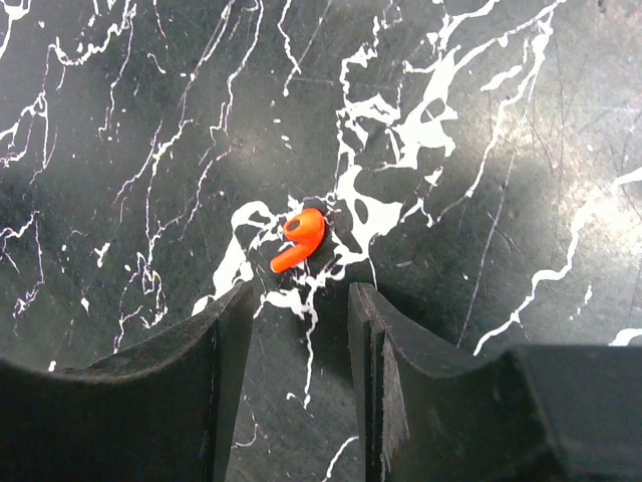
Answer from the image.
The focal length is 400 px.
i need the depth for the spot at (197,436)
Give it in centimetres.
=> The camera is 7.9cm from the spot at (197,436).
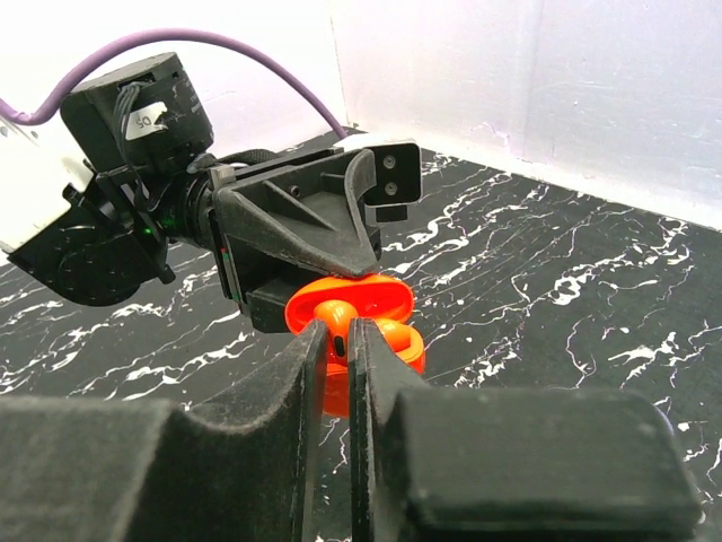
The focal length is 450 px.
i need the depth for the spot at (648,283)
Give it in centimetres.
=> The camera is 40.1cm from the spot at (648,283).
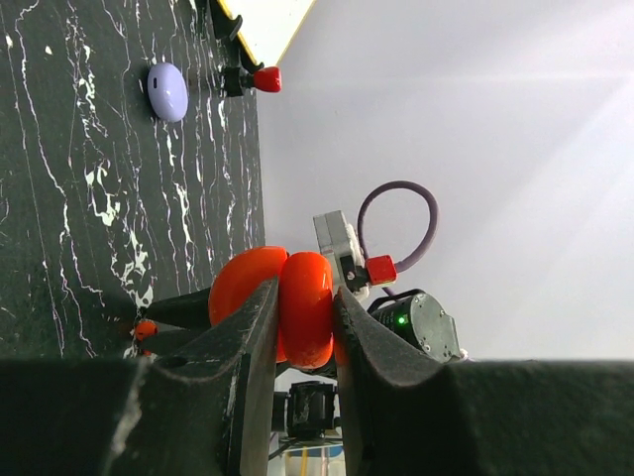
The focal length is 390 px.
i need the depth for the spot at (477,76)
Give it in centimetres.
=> The camera is 74.4cm from the spot at (477,76).
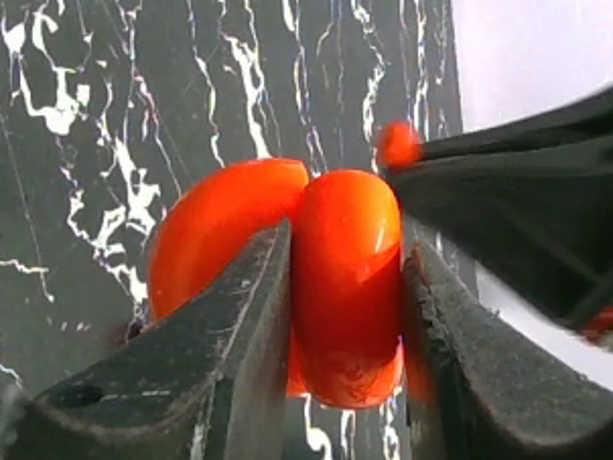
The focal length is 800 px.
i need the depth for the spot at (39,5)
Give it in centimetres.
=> The camera is 25.7cm from the spot at (39,5).
